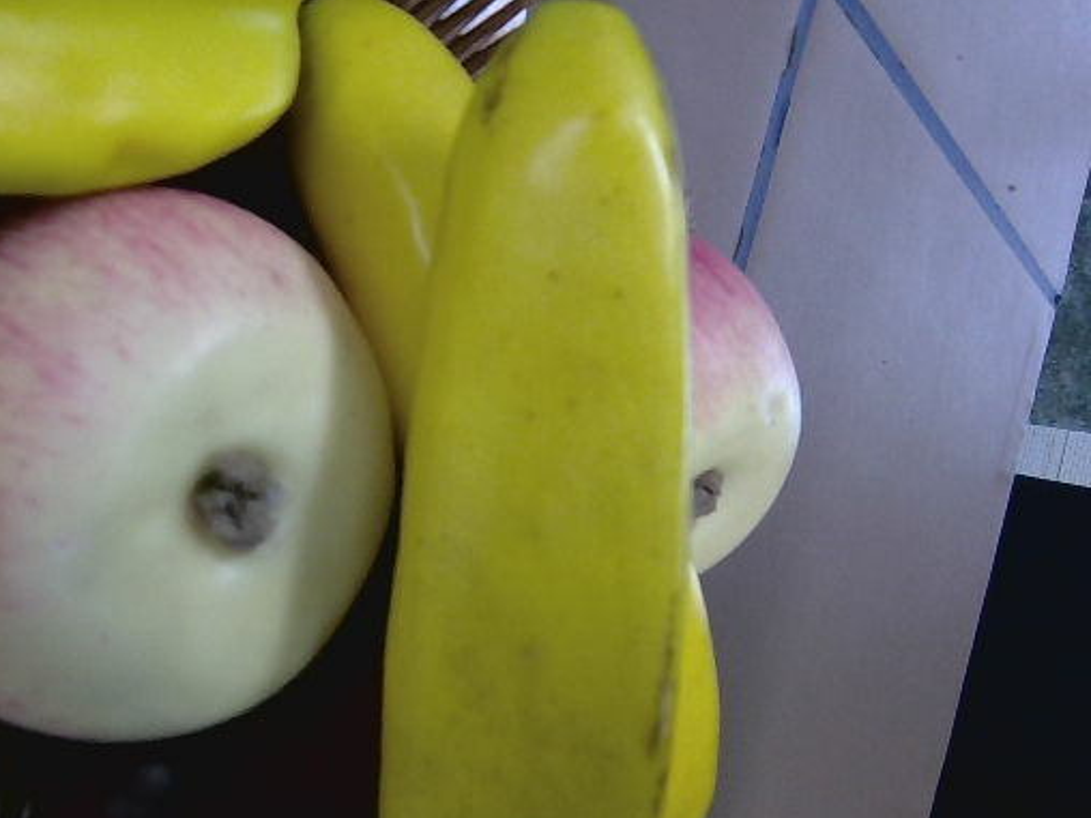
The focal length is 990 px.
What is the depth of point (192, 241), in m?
0.127
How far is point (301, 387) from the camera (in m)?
0.130
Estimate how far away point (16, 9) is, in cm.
11.3
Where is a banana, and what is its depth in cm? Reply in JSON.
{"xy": [544, 552], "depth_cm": 10.7}
